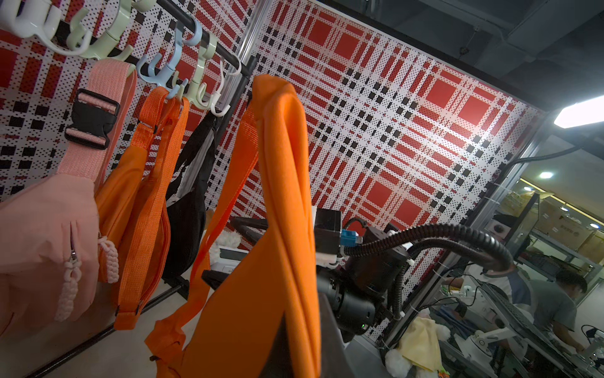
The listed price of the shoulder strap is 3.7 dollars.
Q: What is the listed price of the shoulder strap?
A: The listed price is 3.7 dollars.
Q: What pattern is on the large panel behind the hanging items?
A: Red, white and black plaid
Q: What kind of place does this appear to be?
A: An indoor workshop or lab
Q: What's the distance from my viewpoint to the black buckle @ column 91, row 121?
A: 11.1 inches
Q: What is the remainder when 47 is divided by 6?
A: The remainder is 5
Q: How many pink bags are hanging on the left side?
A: There is one pink bag.
